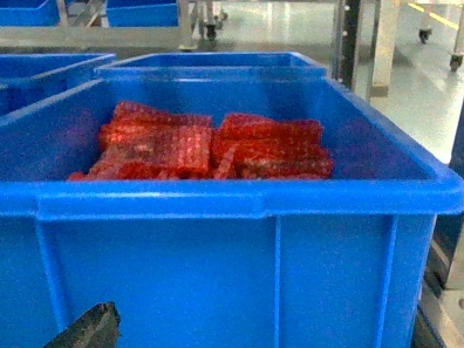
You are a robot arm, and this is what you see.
- Is the blue bin seen at <257, 291> less than 11 cm from the gripper's fingertips?
= Nope
